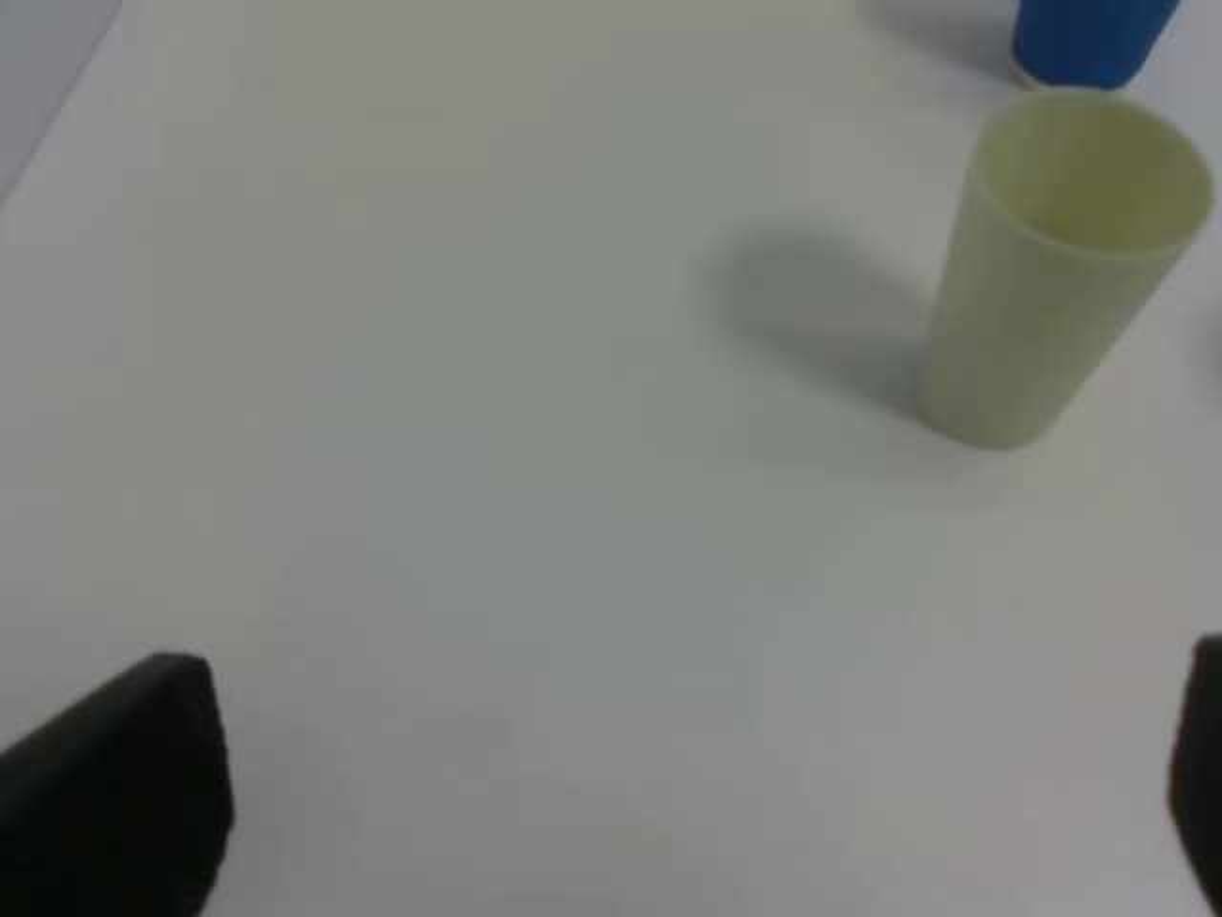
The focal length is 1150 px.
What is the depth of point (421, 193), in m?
0.486
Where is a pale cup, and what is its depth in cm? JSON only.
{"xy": [1060, 268], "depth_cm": 32.6}
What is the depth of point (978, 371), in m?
0.381
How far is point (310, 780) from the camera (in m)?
0.328
